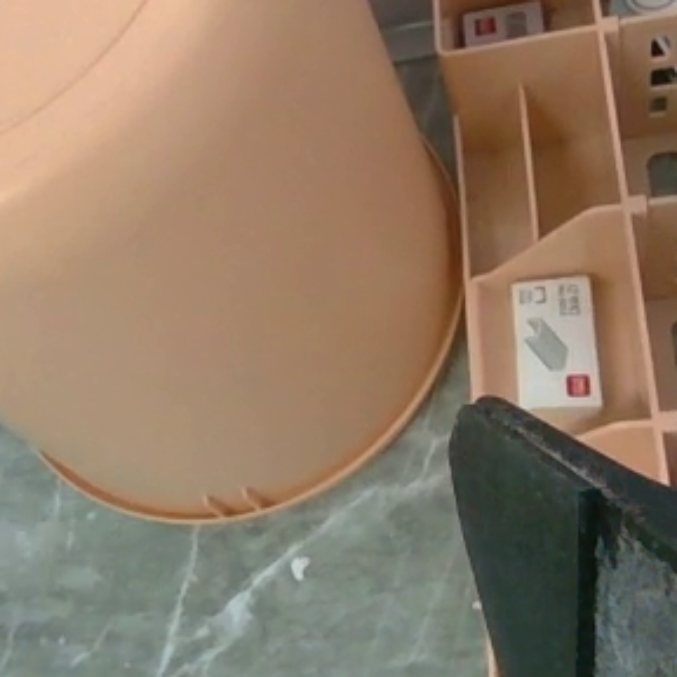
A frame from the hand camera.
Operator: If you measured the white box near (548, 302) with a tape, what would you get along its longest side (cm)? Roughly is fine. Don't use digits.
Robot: five centimetres
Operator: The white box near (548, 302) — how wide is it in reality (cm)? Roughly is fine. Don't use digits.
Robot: three centimetres
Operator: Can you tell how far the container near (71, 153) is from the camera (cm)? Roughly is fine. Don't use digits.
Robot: twenty-six centimetres
